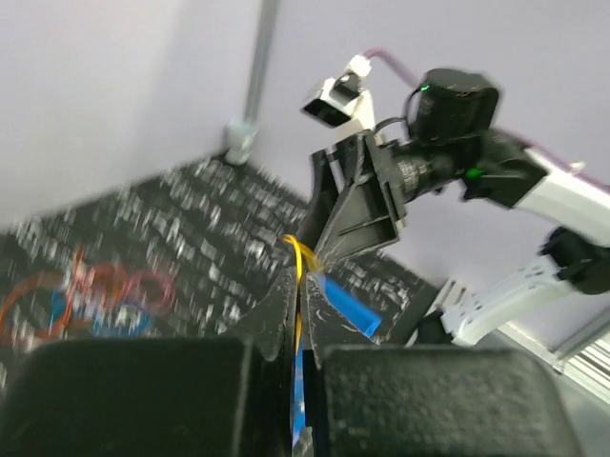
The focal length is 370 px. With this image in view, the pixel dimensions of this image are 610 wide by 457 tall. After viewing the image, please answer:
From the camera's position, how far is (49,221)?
2.545 ft

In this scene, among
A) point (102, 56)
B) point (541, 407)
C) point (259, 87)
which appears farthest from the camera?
point (259, 87)

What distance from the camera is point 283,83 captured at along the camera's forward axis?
39.53 inches

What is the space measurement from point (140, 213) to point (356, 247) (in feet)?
2.29

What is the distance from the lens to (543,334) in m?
0.89

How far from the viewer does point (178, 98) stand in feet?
2.92

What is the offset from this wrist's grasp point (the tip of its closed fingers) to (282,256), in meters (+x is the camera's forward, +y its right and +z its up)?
(0.727, -0.054, -0.039)

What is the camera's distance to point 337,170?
14.67 inches

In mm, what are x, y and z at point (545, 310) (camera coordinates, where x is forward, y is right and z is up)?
(868, 564, -186)

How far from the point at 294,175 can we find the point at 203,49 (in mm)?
420

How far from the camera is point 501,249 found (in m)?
0.86

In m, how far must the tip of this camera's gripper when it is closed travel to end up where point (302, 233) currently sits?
0.20

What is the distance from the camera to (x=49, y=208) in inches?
30.72

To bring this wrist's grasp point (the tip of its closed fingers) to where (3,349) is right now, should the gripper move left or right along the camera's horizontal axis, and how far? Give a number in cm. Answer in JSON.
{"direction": "left", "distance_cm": 2.5}

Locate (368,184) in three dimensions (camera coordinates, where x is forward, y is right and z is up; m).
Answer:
(0.315, 0.052, 0.040)

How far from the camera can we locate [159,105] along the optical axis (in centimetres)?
85.7

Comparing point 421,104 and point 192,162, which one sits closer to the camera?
point 421,104

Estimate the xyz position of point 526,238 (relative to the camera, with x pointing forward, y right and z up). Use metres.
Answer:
(0.816, 0.487, -0.014)

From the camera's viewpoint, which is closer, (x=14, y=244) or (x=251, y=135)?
(x=14, y=244)

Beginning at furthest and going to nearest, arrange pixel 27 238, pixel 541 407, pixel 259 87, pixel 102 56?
1. pixel 259 87
2. pixel 27 238
3. pixel 102 56
4. pixel 541 407

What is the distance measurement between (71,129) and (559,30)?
91.8 centimetres

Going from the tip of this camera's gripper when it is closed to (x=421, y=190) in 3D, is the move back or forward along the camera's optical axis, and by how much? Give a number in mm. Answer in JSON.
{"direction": "forward", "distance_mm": 211}

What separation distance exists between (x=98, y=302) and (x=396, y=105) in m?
0.74

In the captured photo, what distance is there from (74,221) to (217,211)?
31.1 cm

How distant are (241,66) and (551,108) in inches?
29.10

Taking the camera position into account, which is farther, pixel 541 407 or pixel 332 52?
pixel 332 52

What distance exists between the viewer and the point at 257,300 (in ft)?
0.35
